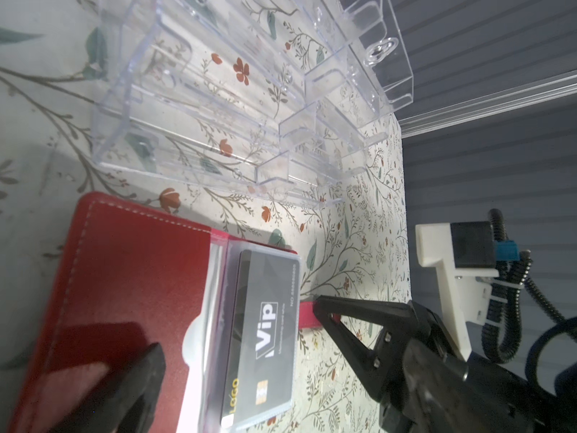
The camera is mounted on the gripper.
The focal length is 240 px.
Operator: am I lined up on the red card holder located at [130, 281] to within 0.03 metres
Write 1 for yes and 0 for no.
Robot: 0
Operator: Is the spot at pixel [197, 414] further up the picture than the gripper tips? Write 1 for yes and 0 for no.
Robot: 0
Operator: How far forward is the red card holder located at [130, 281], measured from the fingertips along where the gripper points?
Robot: 0.8 centimetres
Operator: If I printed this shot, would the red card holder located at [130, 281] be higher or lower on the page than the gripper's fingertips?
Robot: higher
